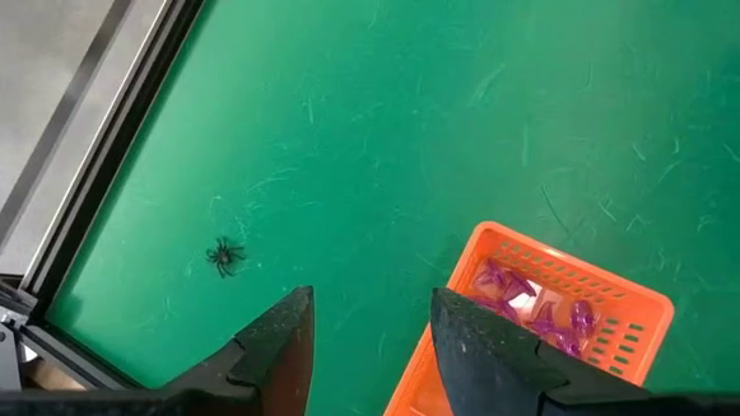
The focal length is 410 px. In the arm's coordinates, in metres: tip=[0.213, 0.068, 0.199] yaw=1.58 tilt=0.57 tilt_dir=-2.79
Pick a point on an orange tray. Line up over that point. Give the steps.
Orange tray: pixel (619, 295)
Where the gripper would land: (410, 307)
Gap right in the picture ≈ 0.125 m
Gap up in the picture ≈ 0.005 m
Picture right, in the arm's axes = (cos(yaw), sin(yaw)) = (cos(1.58), sin(1.58)) = (-0.009, 1.000)
Picture up, in the arm's axes = (-sin(yaw), cos(yaw)) = (-1.000, -0.009)
Move = gap right × picture right + gap up × picture up = 0.125 × (-0.009, 1.000) + 0.005 × (-1.000, -0.009) = (-0.006, 0.125) m
Goal = tip + move = (0.213, 0.068) + (-0.006, 0.125) = (0.207, 0.193) m
Distance to move = √((-0.006)² + 0.125²) = 0.125 m
Lined up to begin with (within 0.02 m)? 0.125 ≥ 0.02, so no
